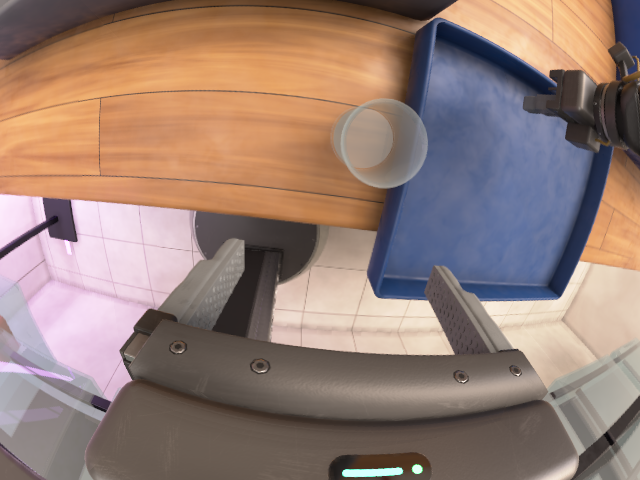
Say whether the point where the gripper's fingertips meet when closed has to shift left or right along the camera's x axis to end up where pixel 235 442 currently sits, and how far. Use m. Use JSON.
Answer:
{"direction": "left", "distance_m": 0.026}

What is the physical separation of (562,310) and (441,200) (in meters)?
2.582

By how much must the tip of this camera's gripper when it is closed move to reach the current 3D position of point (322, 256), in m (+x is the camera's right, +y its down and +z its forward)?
(0.001, 0.063, 1.135)

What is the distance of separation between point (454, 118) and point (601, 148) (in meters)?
0.421

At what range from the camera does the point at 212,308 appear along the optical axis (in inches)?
4.01

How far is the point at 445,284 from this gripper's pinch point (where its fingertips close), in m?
0.060

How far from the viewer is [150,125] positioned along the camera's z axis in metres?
0.309

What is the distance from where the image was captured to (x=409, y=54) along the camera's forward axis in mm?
293

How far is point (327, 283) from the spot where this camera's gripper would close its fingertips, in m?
1.220

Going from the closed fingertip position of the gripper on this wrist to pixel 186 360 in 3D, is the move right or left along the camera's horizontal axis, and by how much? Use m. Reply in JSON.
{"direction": "left", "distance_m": 0.042}

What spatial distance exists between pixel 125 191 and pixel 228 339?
41.8 centimetres

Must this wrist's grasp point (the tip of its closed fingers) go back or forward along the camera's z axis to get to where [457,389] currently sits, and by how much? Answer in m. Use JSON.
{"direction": "back", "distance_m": 0.099}

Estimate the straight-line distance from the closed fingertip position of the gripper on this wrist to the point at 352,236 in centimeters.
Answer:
111.1

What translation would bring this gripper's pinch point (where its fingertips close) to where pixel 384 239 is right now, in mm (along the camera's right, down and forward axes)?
(78, -17, 209)

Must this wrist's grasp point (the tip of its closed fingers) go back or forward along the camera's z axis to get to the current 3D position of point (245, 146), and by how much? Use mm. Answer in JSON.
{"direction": "forward", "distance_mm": 186}

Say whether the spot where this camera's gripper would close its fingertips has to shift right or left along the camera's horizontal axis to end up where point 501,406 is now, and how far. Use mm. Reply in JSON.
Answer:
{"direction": "right", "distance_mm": 35}

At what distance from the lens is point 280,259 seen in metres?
0.971

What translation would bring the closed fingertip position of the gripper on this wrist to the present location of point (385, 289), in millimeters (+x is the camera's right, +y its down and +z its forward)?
(89, 59, 243)

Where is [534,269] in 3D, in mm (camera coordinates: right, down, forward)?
(476, 65, 456)

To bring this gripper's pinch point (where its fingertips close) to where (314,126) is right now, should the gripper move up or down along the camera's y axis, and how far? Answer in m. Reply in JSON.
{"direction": "up", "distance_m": 0.167}
